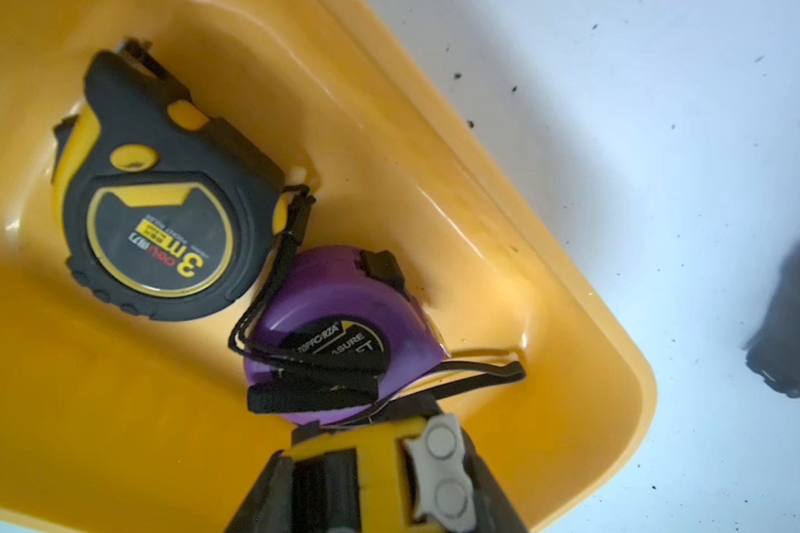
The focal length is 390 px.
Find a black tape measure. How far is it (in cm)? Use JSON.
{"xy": [168, 187], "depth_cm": 10.7}
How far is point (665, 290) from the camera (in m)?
0.209
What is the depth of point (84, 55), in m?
0.119
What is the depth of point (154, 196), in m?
0.107
